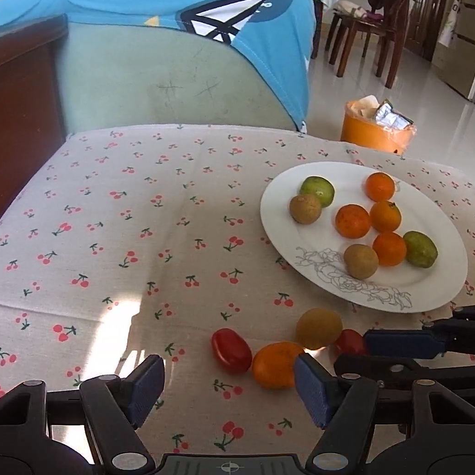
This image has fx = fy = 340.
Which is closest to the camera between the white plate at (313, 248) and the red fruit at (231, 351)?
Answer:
The red fruit.
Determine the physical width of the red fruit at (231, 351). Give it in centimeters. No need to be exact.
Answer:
2 cm.
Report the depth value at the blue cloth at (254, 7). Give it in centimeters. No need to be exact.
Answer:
29 cm.
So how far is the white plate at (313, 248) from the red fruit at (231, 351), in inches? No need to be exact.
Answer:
5 in.
